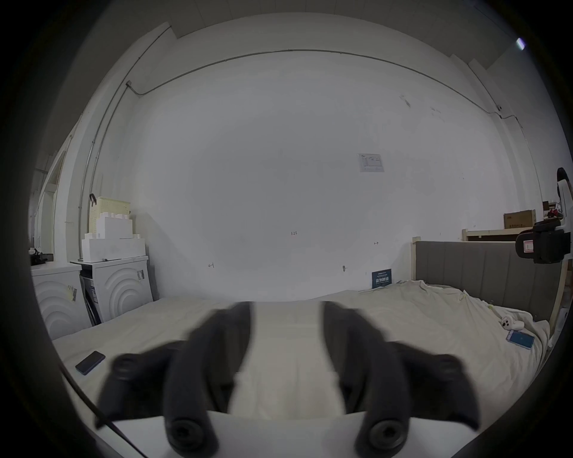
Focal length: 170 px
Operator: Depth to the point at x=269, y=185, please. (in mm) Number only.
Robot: 1198
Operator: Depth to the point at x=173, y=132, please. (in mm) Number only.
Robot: 1260
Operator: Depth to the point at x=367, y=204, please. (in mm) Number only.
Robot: 1170
